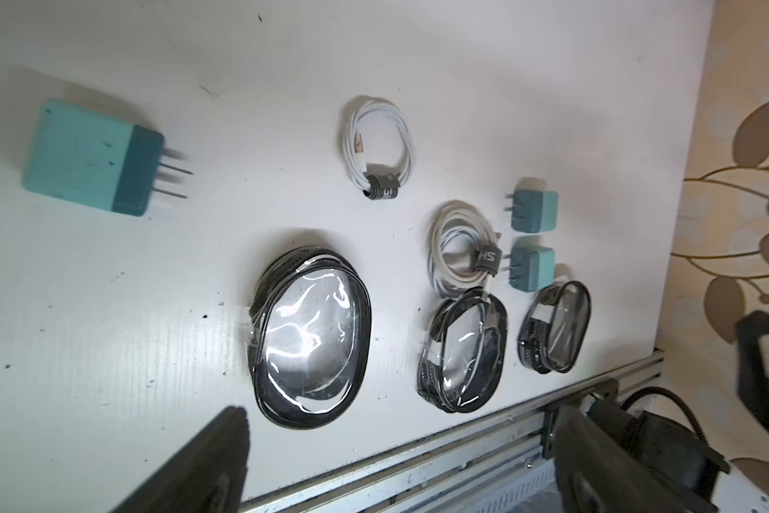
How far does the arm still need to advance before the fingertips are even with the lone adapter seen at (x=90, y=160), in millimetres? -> 89 mm along the approach axis.
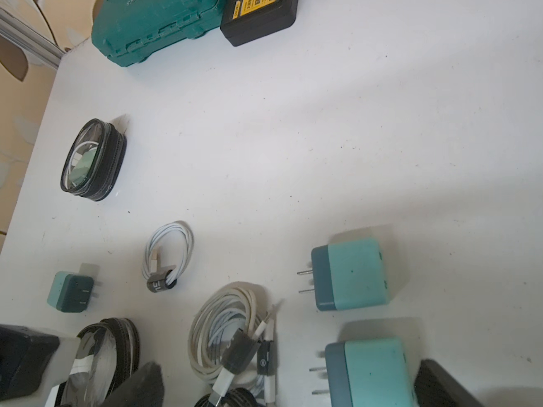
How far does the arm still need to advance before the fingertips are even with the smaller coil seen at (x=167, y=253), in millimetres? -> 197 mm along the approach axis.
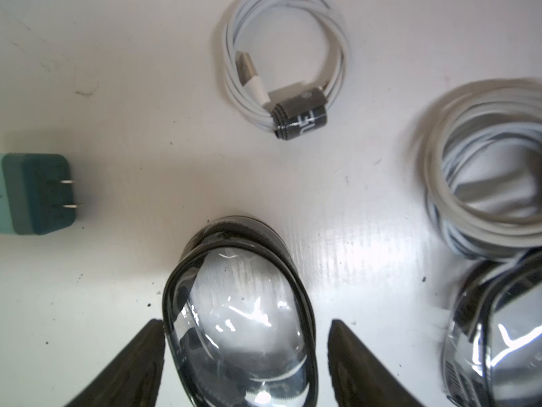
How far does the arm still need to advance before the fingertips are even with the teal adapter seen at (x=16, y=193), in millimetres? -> 42 mm along the approach axis.
